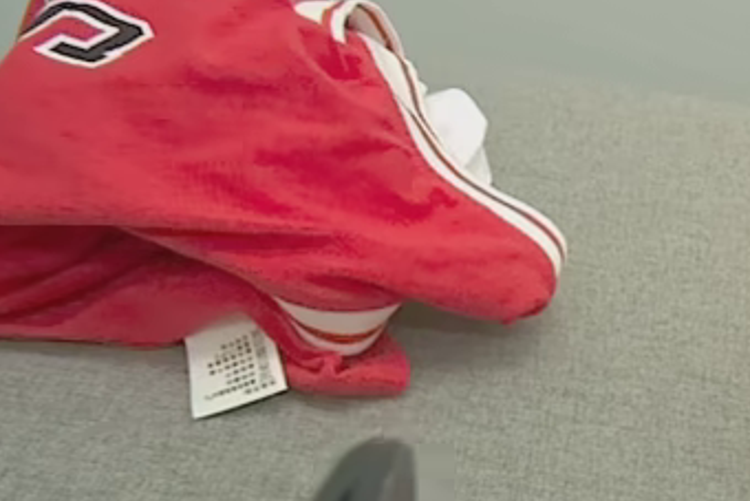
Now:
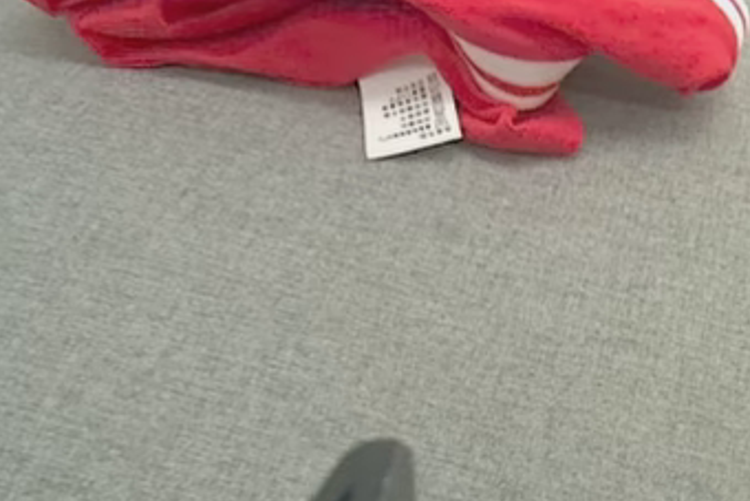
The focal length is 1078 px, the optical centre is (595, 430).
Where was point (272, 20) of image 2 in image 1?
[94, 288]
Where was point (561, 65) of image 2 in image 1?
[379, 312]
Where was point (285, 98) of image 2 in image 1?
[111, 362]
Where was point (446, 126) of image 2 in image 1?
[271, 380]
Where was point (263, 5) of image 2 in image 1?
[85, 273]
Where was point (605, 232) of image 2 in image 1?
[434, 470]
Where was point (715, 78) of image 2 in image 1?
[534, 306]
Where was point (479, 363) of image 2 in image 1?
out of view
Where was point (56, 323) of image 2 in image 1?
out of view
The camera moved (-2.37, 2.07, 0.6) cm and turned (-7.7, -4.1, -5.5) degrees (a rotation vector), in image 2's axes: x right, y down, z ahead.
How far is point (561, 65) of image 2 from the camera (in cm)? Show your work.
In image 1: (379, 312)
Lens distortion: small
Without the rotation = (379, 312) rotated by (7.7, 4.1, 5.5) degrees = (473, 148)
Parallax in x = 473 − 561 = -88 px
Pixels from centre = 473 − 595 = -122 px
Depth = (focal length × move right − pixels from centre × move ahead) / parallax = (1078 × (-2.37) − (-122) × 0.6) / (-88) = (-2554.86 − (-73.2)) / (-88) = -2481.66 / (-88) = 28.2 cm
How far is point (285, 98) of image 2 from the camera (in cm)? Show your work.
In image 1: (111, 362)
Lens distortion: small
Without the rotation = (111, 362) rotated by (7.7, 4.1, 5.5) degrees = (208, 176)
Parallax in y = 176 − 98 = 78 px
Pixels from centre = 176 − 430 = -254 px
Depth = (focal length × move down − pixels from centre × move ahead) / parallax = (1078 × 2.07 − (-254) × 0.6) / 78 = (2231.46 − (-152.4)) / 78 = 2383.86 / 78 = 30.6 cm
